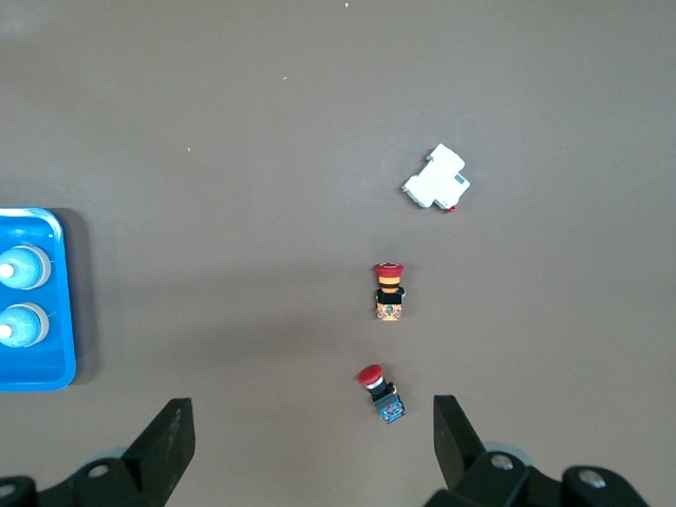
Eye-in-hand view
Report the depth value at point (261, 201). Answer in centimeters.
Answer:
I'd say 58 cm.
Find the real distance, not the image one, between point (62, 105) and point (89, 440). Answer in centimeters.
Answer:
That's roughly 50 cm.
How far into the scene is point (17, 173), counting from the camera, in centimeters?
Answer:
Looks like 58 cm.
Can you tell how far point (160, 68) is from the camera, in centimeters?
Answer:
Depth: 56 cm.
Point (62, 105) — depth, in centimeters?
Answer:
Approximately 57 cm.
Estimate depth: point (89, 440). Answer in centimeters.
Answer:
62 cm.
If I'm looking through this camera, how far away is point (597, 36), in centimeters?
Answer:
Depth: 55 cm.
